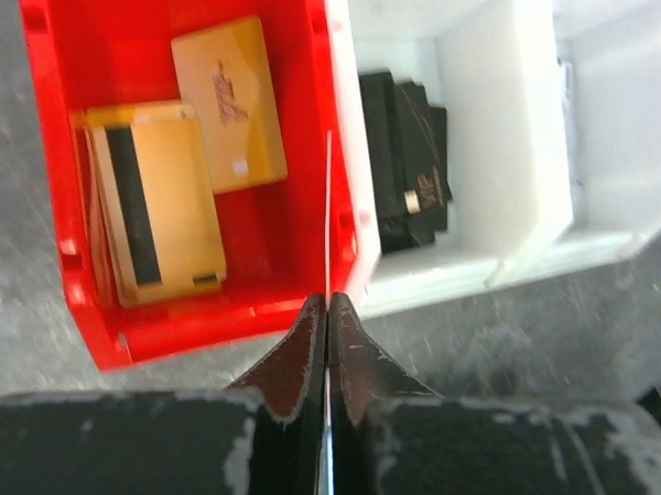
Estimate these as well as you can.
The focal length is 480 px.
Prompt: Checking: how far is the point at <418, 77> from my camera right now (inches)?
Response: Maybe 12.4 in.

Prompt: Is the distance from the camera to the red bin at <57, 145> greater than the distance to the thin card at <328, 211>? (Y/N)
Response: N

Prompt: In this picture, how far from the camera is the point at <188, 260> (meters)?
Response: Depth: 0.260 m.

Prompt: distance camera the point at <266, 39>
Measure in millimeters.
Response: It's about 250 mm away.

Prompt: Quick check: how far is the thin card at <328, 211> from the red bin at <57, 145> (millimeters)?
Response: Best guess: 112 mm.

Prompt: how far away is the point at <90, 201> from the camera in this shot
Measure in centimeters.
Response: Depth: 21.2 cm.

